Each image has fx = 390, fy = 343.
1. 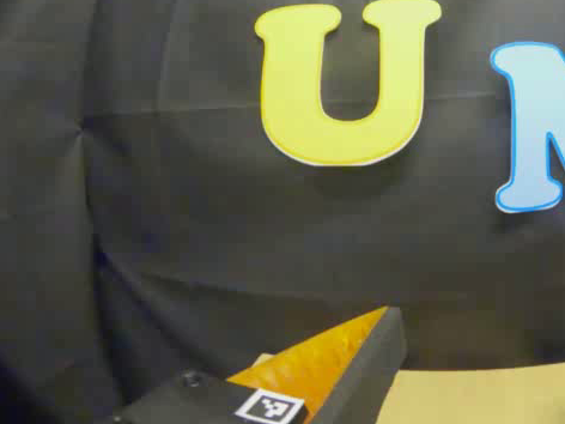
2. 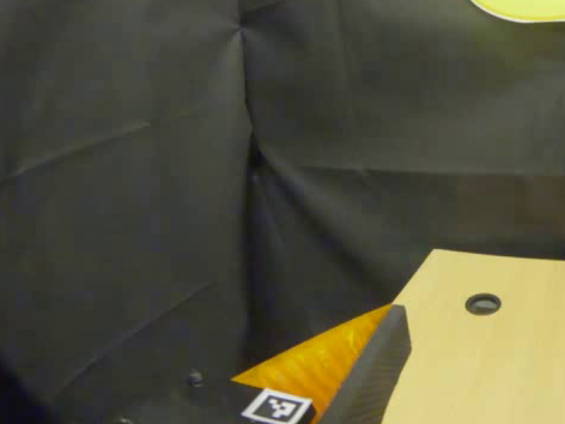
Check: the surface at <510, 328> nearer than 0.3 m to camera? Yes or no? No
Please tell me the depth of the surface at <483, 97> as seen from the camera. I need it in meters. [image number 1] 0.565 m
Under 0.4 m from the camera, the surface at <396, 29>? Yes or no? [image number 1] No
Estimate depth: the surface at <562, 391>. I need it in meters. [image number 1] 0.494 m
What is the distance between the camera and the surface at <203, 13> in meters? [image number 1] 0.796 m
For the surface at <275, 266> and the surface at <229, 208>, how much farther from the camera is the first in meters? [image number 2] 0.163 m
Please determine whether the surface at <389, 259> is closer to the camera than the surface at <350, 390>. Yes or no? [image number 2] No
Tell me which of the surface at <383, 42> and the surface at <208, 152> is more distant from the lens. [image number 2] The surface at <208, 152>
